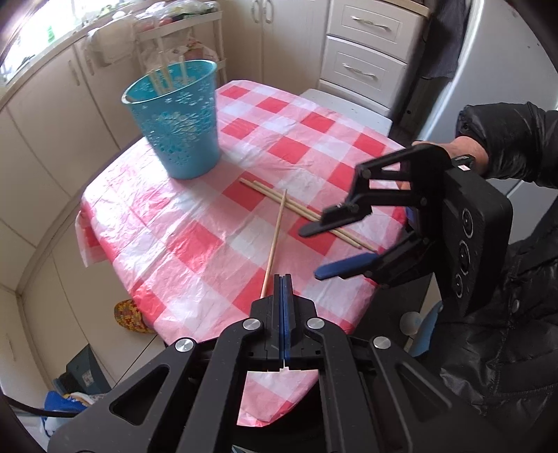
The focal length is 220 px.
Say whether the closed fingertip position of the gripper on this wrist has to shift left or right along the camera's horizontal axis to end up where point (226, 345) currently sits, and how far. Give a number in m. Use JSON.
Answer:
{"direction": "left", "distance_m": 0.018}

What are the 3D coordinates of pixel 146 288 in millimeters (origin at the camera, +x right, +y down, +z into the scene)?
(-165, 78, 226)

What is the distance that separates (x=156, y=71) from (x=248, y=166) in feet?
0.729

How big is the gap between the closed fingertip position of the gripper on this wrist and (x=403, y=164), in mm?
124

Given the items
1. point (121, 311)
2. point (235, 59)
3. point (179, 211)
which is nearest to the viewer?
point (179, 211)

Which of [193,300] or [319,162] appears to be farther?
[319,162]

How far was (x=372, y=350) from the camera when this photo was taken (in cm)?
6.3

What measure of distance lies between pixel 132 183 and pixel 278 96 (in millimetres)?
368

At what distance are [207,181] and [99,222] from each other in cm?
20.4

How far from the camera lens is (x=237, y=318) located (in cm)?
21.8

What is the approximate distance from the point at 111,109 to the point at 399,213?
45.47 inches

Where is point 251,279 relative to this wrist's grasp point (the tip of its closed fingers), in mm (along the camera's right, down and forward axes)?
(-29, 27, 112)

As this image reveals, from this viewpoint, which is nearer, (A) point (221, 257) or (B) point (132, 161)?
(A) point (221, 257)

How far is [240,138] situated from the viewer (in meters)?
0.364

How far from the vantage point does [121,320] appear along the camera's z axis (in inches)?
20.04

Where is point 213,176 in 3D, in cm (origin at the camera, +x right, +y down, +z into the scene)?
(-10.0, -7.8, 32.0)

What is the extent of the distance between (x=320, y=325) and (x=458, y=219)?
4.47 inches

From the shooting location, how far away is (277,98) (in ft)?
1.430

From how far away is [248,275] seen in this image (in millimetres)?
244

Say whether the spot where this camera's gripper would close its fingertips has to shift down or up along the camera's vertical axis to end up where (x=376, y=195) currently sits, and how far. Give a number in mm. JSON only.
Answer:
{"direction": "up", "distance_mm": 58}

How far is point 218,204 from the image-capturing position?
0.294m

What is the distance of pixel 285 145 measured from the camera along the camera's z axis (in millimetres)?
357

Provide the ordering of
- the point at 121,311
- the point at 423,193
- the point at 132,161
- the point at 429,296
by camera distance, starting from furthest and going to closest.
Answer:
the point at 429,296 → the point at 121,311 → the point at 132,161 → the point at 423,193

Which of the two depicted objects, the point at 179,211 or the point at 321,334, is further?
the point at 179,211

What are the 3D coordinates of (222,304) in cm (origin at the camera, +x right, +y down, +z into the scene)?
(-6.2, 8.7, 22.5)

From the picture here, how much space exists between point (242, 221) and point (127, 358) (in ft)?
2.286

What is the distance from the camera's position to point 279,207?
294 mm
